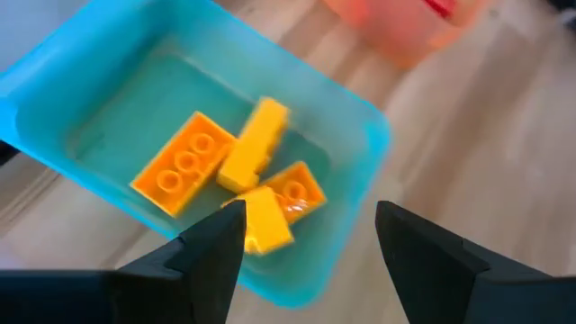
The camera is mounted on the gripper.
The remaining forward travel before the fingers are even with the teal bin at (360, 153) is 9.2 centimeters.
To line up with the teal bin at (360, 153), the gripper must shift right.
